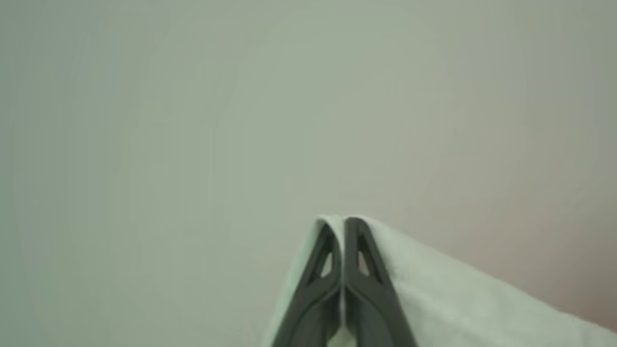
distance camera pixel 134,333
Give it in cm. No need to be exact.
26 centimetres.
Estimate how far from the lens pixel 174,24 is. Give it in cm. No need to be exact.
About 35 centimetres from the camera.
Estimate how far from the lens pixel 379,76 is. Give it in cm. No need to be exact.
Roughly 37 centimetres.
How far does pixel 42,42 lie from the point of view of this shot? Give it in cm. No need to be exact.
Estimated at 33 centimetres.
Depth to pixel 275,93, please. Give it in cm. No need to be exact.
That's 35 centimetres.
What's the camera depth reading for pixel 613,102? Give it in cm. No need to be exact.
That's 42 centimetres.
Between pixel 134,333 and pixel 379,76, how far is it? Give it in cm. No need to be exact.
approx 31 centimetres
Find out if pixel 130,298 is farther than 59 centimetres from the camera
No
